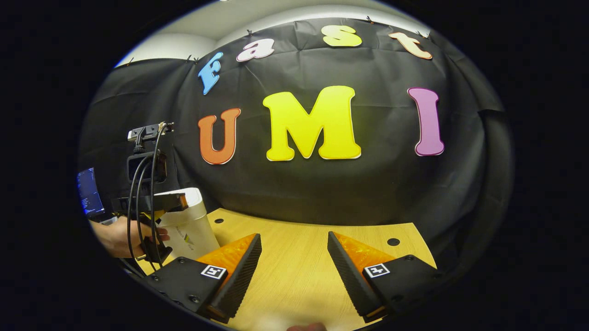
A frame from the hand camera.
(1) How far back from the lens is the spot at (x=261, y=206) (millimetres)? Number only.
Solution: 694
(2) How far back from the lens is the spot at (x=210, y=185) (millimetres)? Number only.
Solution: 739
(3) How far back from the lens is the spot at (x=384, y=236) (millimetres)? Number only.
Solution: 495
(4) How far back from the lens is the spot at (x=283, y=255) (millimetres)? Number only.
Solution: 453
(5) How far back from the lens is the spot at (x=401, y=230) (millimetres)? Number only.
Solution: 505
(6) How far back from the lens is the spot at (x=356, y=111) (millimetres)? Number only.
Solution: 453
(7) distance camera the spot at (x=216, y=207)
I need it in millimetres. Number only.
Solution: 823
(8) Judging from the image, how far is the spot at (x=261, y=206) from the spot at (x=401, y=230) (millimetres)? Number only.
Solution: 702
